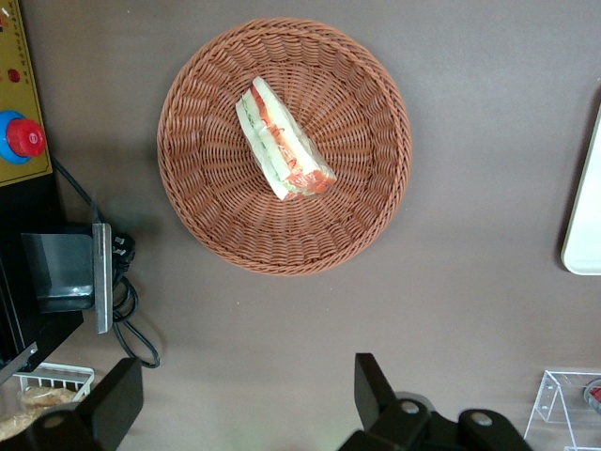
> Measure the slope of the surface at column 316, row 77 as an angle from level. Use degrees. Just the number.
7
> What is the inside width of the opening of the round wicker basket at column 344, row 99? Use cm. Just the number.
27.4
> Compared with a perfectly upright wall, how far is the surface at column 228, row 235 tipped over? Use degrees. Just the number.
33
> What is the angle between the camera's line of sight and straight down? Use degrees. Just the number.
19
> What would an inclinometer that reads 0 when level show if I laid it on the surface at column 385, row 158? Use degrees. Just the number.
65
